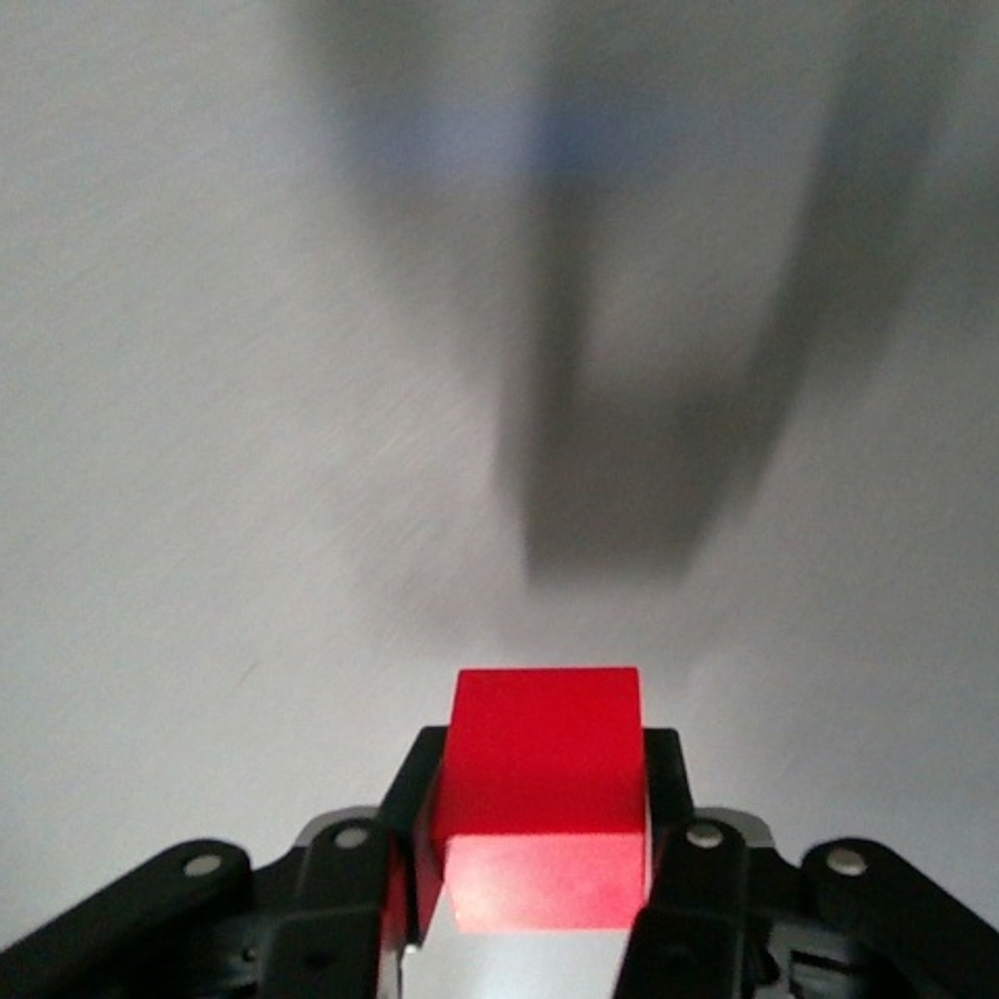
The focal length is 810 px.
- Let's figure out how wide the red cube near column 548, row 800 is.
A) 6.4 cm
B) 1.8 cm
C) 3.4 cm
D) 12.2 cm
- C
